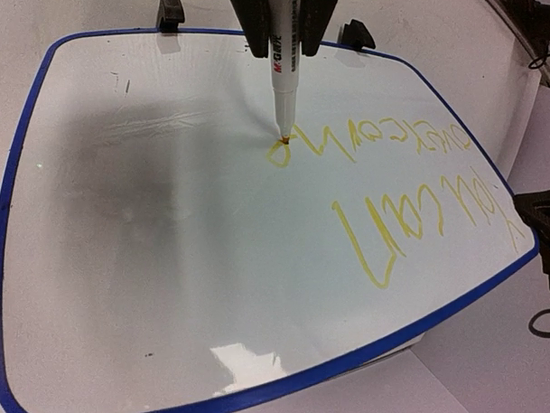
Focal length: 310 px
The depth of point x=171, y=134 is 125 mm.
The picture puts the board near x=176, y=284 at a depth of 91 mm.
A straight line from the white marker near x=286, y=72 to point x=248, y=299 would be 78 mm long.
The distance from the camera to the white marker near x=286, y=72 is 103 mm.
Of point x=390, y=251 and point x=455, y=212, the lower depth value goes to point x=390, y=251.
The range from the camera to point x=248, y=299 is 96 mm.
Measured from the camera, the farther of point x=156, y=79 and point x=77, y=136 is point x=156, y=79.
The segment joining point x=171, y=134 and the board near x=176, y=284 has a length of 66 mm.
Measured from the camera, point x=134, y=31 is 163 mm away.
